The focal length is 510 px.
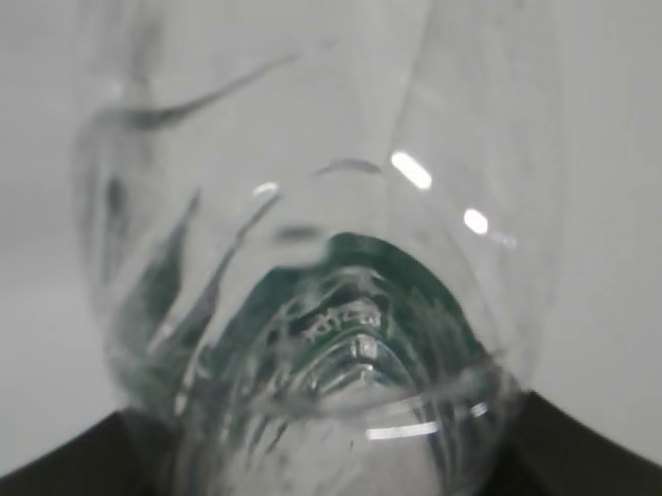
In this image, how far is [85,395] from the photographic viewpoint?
32.6 centimetres

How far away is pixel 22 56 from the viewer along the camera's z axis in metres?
0.23

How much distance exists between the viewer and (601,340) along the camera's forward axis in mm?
351

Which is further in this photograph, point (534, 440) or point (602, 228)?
point (602, 228)

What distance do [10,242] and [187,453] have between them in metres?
0.23

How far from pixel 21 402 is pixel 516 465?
0.31m

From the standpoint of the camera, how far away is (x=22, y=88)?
0.24m

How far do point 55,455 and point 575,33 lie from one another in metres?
0.37

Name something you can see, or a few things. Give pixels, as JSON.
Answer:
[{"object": "bottle", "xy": [311, 259]}]

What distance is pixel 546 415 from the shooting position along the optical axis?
79 millimetres

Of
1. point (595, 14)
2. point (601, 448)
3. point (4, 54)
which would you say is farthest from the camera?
point (595, 14)

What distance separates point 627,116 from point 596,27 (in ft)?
0.20

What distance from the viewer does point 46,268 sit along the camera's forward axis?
0.28 metres

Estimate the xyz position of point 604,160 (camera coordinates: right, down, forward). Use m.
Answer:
(0.181, -0.046, 0.342)

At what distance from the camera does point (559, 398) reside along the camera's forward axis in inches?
14.03

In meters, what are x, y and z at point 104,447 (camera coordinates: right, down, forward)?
(-0.031, 0.029, 0.069)

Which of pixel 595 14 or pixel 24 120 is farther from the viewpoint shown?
pixel 595 14

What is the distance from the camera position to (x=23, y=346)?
0.916ft
